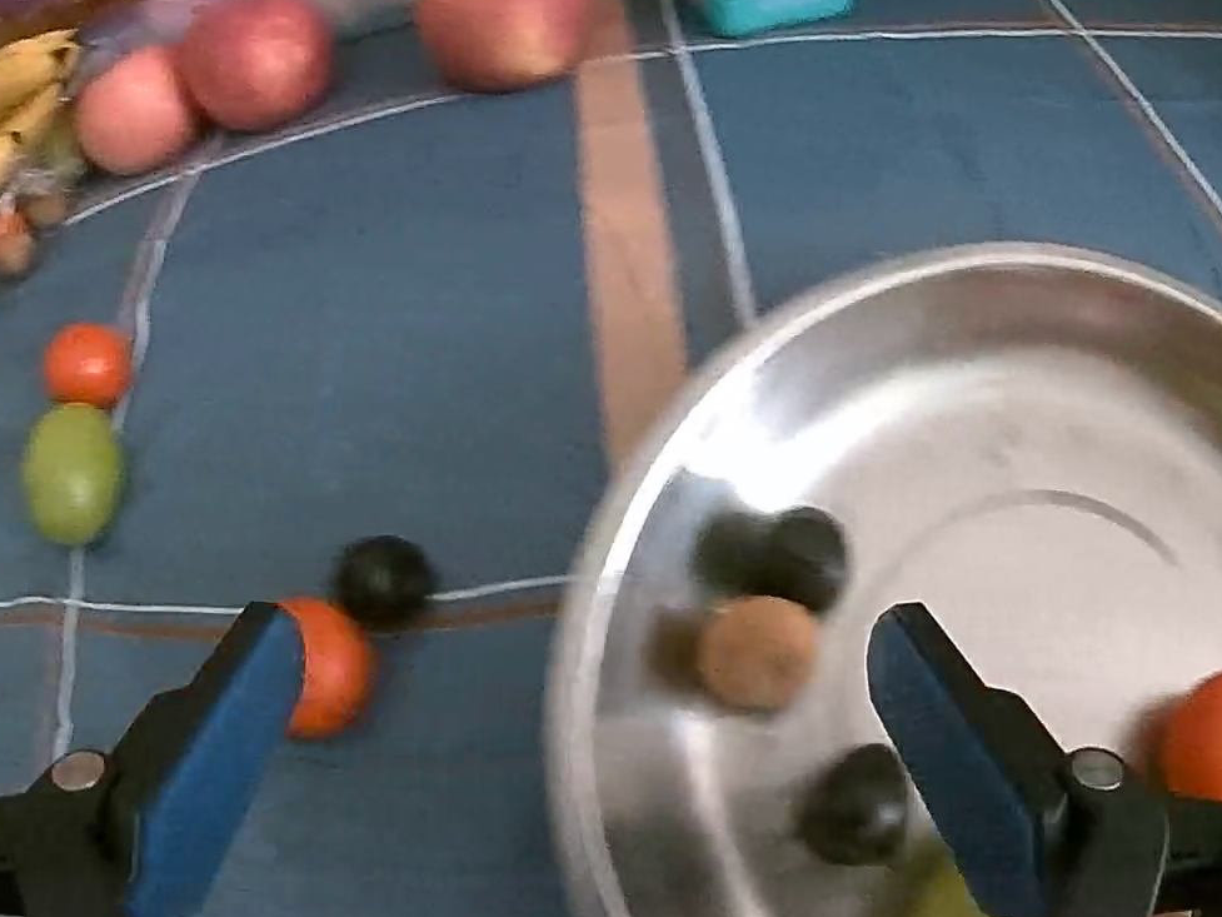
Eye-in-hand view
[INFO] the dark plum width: 2.8 centimetres
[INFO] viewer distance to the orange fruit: 17.3 centimetres
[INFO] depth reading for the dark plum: 18.8 centimetres
